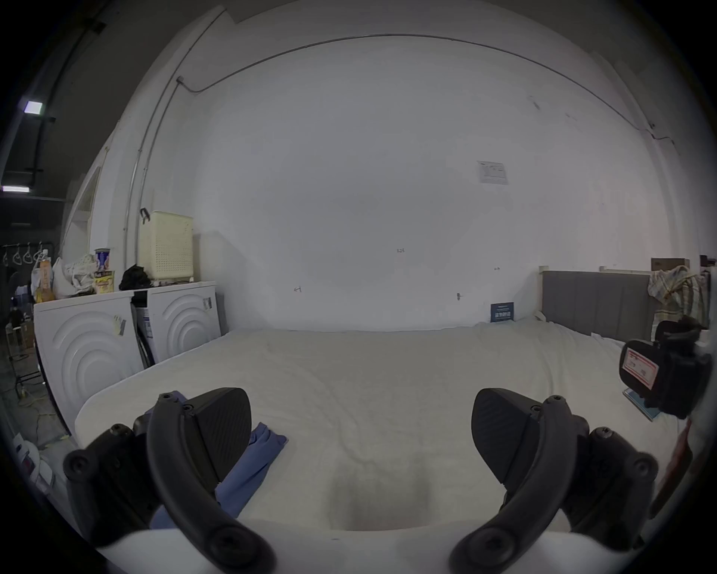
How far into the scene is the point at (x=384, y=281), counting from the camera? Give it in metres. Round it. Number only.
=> 1.24
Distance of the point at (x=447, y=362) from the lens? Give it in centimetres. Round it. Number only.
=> 70
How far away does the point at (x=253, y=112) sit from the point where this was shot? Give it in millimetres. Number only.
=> 1253
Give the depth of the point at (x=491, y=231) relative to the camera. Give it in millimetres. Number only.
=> 1139
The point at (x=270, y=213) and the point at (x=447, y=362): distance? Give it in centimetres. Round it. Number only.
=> 134
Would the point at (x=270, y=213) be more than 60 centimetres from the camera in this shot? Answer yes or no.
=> yes
